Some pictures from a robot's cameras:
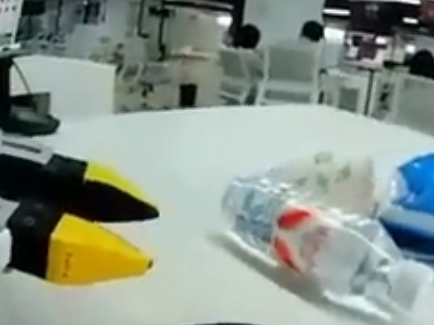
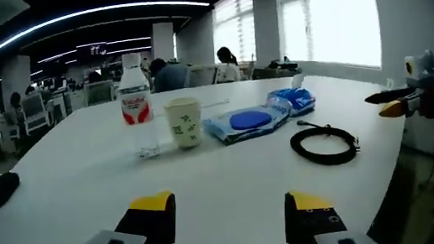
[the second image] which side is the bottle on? left
